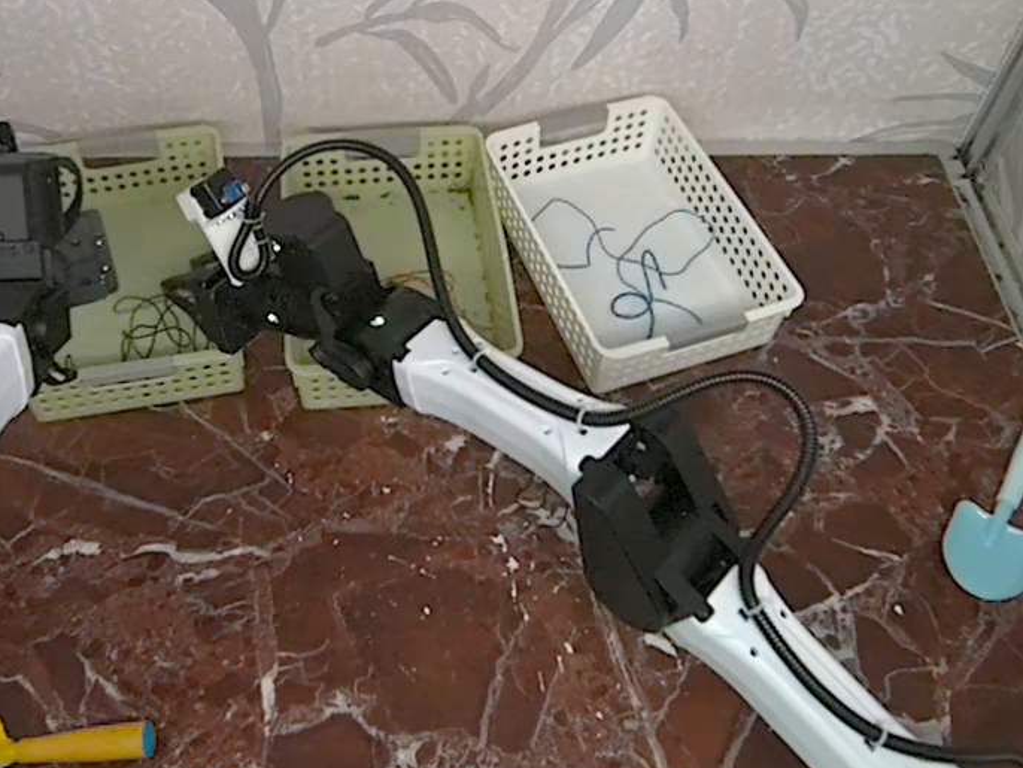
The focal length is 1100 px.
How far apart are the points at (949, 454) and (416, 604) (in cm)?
50.8
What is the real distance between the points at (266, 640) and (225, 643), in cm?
3.3
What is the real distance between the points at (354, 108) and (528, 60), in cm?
20.2
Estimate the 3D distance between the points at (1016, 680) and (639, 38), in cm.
68.6
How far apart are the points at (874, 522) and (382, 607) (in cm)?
43.4
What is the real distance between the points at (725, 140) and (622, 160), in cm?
15.0
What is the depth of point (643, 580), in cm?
68.3
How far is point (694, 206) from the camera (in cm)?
115.3
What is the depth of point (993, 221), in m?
1.239
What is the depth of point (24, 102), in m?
1.228
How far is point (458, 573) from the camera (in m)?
0.922
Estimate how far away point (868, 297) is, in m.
1.114
